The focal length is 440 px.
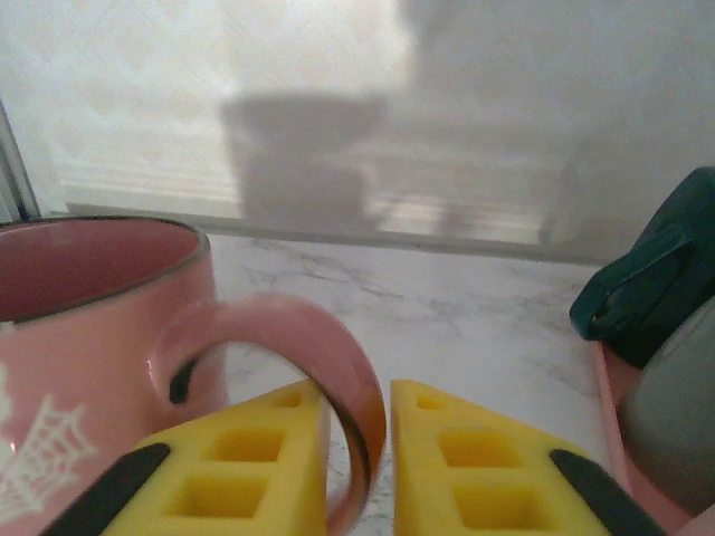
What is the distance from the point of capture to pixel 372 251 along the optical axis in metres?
0.342

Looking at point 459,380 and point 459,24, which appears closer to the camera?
point 459,380

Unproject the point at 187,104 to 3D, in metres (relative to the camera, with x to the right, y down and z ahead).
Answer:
(-0.126, -0.121, 0.325)

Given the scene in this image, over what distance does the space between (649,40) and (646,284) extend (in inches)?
6.90

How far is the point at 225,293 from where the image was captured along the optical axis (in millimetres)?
290

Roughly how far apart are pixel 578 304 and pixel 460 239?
0.493ft

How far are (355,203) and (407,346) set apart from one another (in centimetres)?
15.2

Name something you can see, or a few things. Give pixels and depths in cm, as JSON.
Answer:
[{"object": "dark green mug", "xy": [659, 279], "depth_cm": 24.1}]

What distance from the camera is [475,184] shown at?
1.180 ft

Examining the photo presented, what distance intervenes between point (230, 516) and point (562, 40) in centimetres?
34.2

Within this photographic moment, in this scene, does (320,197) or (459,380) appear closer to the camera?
(459,380)

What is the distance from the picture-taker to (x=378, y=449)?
0.082m

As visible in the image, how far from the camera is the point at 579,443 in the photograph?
216 mm

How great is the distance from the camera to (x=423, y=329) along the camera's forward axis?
0.276 metres

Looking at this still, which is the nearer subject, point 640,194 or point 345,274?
point 345,274

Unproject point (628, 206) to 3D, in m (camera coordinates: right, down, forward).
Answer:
(0.233, -0.051, 0.370)

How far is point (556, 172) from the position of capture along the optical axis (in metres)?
0.353

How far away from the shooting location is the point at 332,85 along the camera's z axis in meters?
0.316
